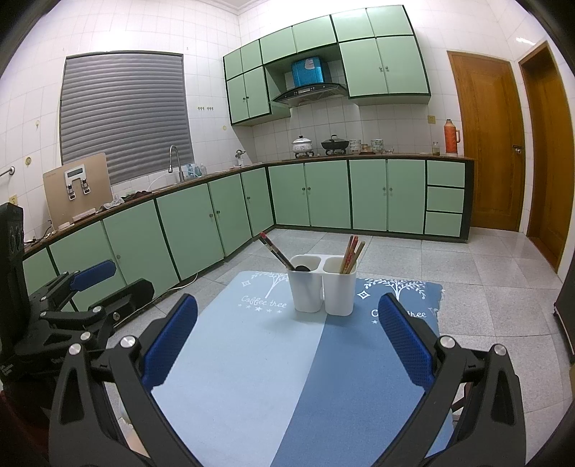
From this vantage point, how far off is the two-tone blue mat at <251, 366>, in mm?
That's 368 mm.

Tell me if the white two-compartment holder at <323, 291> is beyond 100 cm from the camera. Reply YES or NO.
NO

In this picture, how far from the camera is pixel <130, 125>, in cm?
146.1 cm from the camera.

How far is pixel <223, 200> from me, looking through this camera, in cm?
Its depth is about 188.7 cm.

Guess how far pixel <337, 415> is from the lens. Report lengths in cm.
The camera is 25.0 cm from pixel <337, 415>.

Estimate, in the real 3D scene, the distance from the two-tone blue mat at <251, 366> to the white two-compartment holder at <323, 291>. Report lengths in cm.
About 22.3 cm, straight-line.

